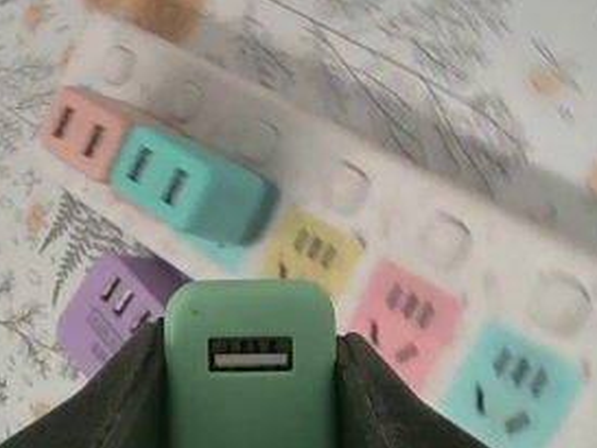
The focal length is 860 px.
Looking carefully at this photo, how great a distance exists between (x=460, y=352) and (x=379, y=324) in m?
0.030

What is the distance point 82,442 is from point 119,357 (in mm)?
34

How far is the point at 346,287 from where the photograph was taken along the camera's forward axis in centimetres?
29.9

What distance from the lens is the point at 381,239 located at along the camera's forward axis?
0.966ft

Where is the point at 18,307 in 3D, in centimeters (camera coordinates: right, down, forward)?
(-14.0, 4.2, 42.5)

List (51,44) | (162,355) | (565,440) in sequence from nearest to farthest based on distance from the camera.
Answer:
(162,355), (565,440), (51,44)

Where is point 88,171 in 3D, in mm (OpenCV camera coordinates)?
(-75, -19, 306)

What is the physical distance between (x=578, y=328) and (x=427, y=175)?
69mm

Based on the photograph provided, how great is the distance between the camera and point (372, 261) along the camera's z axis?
295 millimetres

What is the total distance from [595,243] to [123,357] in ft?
0.677

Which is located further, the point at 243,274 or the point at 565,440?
the point at 243,274

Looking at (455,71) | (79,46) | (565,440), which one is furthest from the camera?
(79,46)

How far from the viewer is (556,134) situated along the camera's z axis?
0.982ft

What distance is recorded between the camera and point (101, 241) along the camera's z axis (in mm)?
401

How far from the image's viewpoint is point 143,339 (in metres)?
0.133

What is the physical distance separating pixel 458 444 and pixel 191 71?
273 mm

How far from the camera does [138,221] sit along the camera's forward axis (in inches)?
13.80

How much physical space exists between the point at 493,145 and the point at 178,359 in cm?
21.0

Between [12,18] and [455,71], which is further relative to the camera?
[12,18]

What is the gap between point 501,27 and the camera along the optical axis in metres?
0.314

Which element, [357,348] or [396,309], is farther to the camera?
[396,309]

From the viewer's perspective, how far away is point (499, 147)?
1.015 feet

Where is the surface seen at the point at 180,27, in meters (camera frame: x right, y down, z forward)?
(-0.054, -0.090, 0.392)
